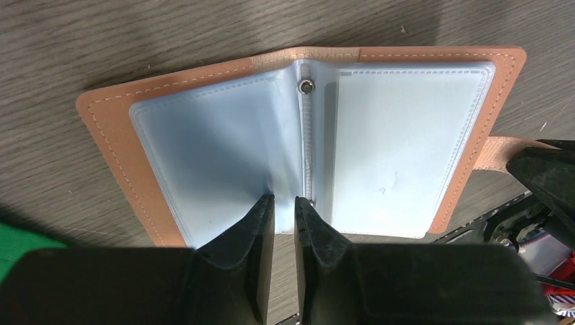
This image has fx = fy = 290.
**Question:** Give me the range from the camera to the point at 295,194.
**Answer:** The point at 295,194 sits about 14.6cm away.

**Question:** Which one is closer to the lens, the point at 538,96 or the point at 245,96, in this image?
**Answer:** The point at 245,96 is nearer the lens.

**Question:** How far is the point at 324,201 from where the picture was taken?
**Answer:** The point at 324,201 sits about 14.9cm away.

